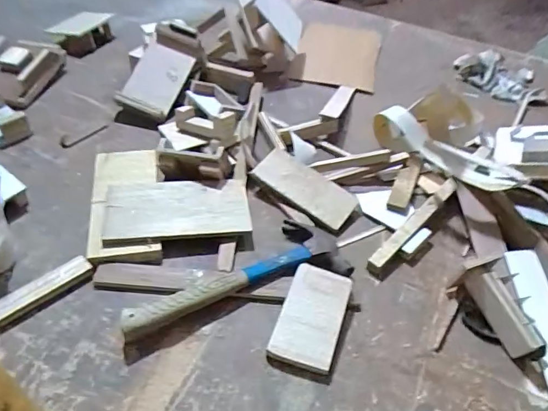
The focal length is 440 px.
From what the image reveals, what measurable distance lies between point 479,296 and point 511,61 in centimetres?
72.9

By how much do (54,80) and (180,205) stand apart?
470mm

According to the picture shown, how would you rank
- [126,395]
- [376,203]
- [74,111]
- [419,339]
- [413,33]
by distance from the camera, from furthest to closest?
[413,33]
[74,111]
[376,203]
[419,339]
[126,395]

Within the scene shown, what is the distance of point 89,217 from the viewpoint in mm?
598

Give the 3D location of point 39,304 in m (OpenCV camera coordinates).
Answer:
(-0.273, 0.116, 0.505)

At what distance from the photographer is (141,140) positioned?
0.746m

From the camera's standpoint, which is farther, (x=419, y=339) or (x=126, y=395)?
(x=419, y=339)

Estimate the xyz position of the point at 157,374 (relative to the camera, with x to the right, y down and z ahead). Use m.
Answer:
(-0.124, 0.180, 0.464)

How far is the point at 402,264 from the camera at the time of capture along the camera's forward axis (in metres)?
0.590

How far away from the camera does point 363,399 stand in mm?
462

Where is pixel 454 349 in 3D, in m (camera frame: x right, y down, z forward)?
(0.207, 0.165, 0.509)

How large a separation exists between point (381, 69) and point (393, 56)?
0.041m

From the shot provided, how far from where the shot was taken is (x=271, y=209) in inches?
25.55

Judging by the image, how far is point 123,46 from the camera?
94.6 cm

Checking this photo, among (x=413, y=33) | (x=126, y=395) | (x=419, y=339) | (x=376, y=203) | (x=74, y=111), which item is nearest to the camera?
(x=126, y=395)

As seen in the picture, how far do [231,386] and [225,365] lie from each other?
2.4 cm

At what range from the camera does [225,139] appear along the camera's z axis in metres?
0.724

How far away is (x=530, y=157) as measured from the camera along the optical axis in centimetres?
66.8

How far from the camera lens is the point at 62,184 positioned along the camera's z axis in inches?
26.04

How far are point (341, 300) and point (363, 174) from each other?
0.827 ft

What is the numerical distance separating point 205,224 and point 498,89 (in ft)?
2.359

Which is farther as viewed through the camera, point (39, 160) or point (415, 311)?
point (39, 160)

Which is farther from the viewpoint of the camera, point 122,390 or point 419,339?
point 419,339
